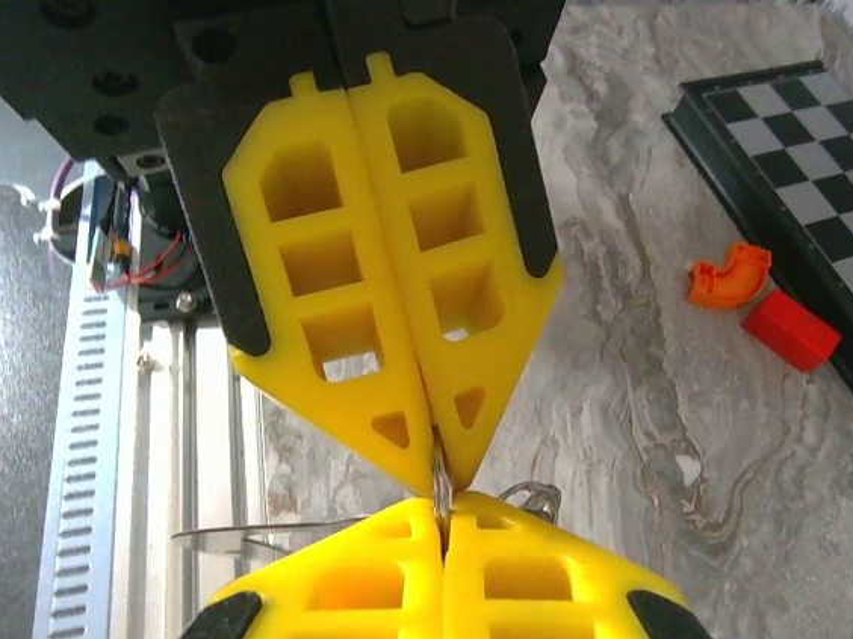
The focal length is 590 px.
How far off is the chessboard from whoever took this picture (millimeters)? Just the number.
Answer:
521
Jaw opening for the small red block (millimeters)? Just the number.
Answer:
39
What distance separates the small red block from the camera (millimeters)? Just the number.
Answer:
454
